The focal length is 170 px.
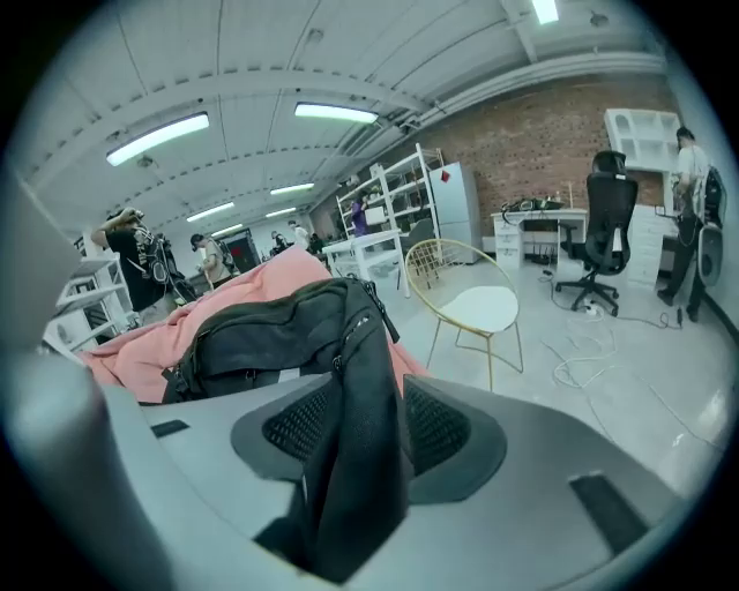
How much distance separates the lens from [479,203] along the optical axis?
248.0 cm

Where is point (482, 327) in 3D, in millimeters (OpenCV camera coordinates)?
(409, 122, 559)

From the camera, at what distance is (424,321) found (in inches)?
60.73

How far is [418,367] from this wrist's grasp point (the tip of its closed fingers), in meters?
0.19

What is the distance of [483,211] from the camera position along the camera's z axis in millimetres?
2490

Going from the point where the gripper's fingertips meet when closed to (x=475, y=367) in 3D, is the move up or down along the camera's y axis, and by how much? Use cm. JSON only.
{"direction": "down", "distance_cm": 40.3}

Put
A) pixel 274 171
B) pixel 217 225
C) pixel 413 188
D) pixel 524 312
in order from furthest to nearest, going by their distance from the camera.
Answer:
pixel 217 225
pixel 274 171
pixel 413 188
pixel 524 312

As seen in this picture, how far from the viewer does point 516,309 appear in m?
0.57

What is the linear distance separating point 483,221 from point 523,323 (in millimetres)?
2213

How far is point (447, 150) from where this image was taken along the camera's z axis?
7.963 feet

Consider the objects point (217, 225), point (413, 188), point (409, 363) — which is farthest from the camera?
point (217, 225)

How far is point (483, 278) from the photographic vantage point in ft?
6.55

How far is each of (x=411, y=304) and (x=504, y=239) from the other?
5.394 ft

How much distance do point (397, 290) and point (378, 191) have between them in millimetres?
2520

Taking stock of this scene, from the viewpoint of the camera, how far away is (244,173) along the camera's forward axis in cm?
293.0

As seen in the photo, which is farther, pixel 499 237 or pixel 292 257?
pixel 499 237

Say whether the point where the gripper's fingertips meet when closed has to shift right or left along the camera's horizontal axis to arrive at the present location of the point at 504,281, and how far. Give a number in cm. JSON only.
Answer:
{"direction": "right", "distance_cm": 163.5}

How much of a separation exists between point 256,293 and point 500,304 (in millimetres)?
856

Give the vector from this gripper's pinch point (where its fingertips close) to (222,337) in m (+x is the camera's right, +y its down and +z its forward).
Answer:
(-0.181, 0.004, 0.076)

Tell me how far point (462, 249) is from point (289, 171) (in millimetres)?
4482

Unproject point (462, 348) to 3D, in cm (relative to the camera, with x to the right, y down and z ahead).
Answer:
(64.9, 37.8, 109.4)

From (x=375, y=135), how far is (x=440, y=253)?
2619mm

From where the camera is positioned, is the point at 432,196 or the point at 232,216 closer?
the point at 432,196

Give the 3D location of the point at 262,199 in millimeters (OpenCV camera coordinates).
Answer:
(-3340, -2982, 4616)

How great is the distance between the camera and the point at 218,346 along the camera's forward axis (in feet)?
0.58

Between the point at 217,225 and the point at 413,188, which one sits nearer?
the point at 413,188

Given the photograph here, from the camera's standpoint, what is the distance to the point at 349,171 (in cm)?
453.5
